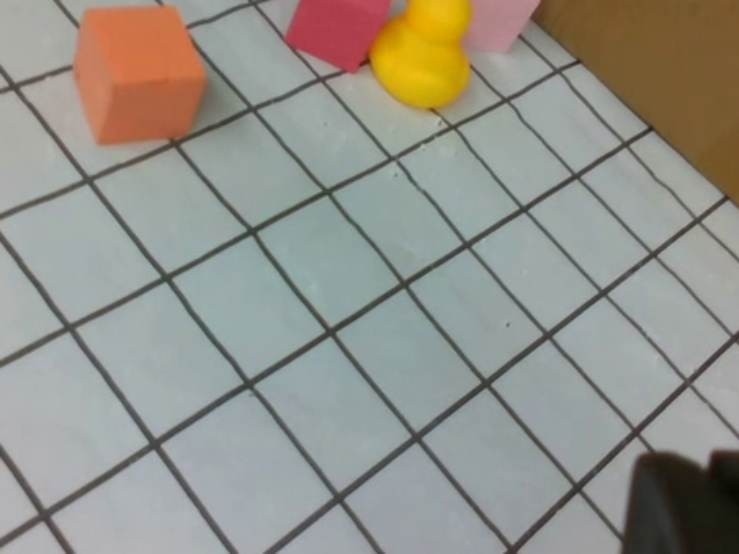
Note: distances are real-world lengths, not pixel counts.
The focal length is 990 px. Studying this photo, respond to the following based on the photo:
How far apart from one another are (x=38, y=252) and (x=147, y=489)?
90mm

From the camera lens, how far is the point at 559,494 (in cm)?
35.7

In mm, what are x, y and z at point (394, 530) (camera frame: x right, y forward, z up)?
(8, 325, -82)

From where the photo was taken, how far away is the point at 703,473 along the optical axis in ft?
0.364

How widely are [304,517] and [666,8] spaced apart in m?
0.283

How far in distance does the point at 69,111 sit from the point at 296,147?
9.0 cm

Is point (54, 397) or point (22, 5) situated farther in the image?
point (22, 5)

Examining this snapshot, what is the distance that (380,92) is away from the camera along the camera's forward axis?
1.427 ft

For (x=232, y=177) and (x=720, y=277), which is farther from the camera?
(x=720, y=277)

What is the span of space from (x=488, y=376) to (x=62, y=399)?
155 millimetres

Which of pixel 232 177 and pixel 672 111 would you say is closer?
pixel 232 177

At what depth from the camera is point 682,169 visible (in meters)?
0.485

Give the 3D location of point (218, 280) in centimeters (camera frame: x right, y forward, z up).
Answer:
(-5.4, 35.0, -0.1)

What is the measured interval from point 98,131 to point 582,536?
0.224m

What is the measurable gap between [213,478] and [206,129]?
144 mm

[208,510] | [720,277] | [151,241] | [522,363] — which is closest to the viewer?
[208,510]

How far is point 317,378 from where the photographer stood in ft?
1.130

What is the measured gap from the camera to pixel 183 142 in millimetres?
378

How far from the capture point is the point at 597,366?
15.62 inches

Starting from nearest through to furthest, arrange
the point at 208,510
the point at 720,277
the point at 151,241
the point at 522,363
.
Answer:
the point at 208,510 → the point at 151,241 → the point at 522,363 → the point at 720,277

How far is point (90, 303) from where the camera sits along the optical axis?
32.6 cm

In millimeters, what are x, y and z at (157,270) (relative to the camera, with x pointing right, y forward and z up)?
(-74, 343, 2)

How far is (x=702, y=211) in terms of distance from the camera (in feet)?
1.550
